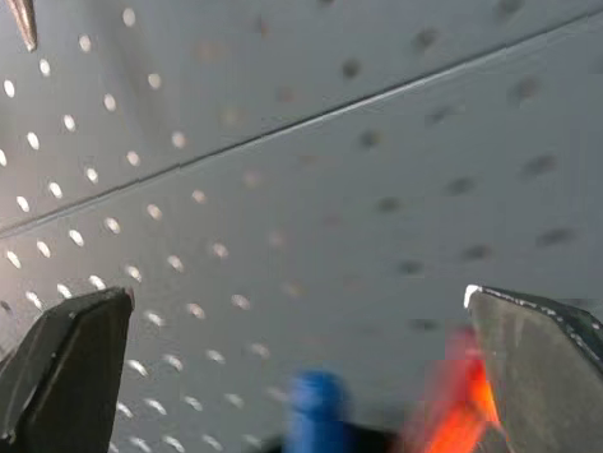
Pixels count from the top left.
Tell me how far into the scene the spot at [239, 129] sits, measured from the camera.
A: 29.7 centimeters
B: 44.9 centimeters
C: 19.6 centimeters
D: 12.9 centimeters
C: 19.6 centimeters
The spot at [225, 319] — depth?
A: 22.7 centimeters
B: 6.9 centimeters
C: 12.5 centimeters
A: 22.7 centimeters
What's the range from the camera to the spot at [506, 248]?
A: 34.8 centimeters
B: 68.7 centimeters
C: 17.6 centimeters
C: 17.6 centimeters
Camera-wise, the spot at [578, 60] or the spot at [189, 15], which is closer?
A: the spot at [189, 15]
B: the spot at [578, 60]
B: the spot at [578, 60]
How far off is the spot at [522, 281] from whoever took this picture?
A: 30.2 centimeters
B: 17.8 centimeters
B: 17.8 centimeters
Need depth of the spot at [497, 144] from the camera.
A: 16.8 centimeters
B: 24.9 centimeters
C: 11.3 centimeters
D: 7.6 centimeters
A: 16.8 centimeters
